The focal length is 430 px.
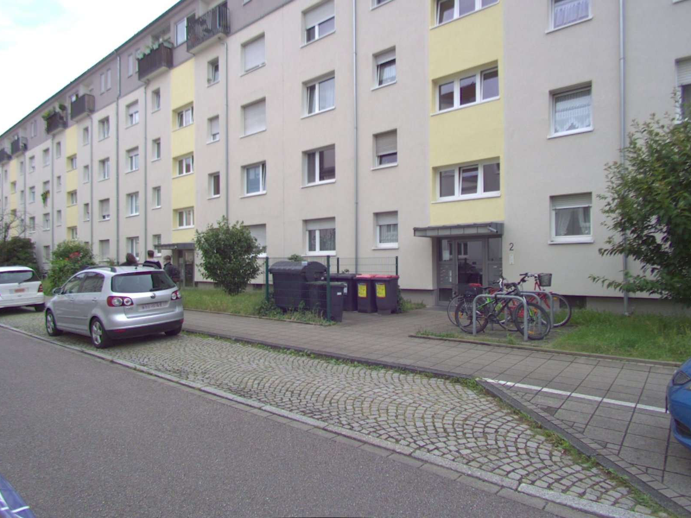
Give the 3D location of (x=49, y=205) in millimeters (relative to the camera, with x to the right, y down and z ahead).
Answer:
(-25434, -4443, 35910)

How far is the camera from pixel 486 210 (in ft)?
41.7

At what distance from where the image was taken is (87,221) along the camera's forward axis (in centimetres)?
3120

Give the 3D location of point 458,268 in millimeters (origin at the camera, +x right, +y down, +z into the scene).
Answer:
(3456, 292, 13388)

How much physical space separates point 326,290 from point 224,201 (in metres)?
12.0

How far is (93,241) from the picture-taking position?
30.1m

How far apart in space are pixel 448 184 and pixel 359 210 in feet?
10.3

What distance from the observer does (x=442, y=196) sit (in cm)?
1435

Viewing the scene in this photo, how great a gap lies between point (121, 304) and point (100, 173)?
26.2 meters

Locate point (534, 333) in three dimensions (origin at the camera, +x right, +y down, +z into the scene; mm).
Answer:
(3377, 1304, 7871)

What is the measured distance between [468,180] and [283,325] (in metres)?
9.56

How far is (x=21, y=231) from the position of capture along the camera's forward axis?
41008 millimetres

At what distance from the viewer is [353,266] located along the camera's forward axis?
51.4 feet

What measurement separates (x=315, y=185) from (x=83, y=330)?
33.5 ft

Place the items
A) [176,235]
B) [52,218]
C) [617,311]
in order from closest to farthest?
[617,311]
[176,235]
[52,218]

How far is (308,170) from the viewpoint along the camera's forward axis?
17.4 metres

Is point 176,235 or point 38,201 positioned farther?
point 38,201

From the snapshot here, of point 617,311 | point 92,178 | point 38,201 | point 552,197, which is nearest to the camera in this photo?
point 617,311

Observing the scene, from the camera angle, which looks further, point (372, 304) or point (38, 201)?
point (38, 201)

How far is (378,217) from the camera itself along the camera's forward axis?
15236 mm

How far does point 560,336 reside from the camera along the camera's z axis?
926cm

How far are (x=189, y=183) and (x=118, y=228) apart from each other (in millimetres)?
8673

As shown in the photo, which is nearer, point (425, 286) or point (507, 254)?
point (507, 254)
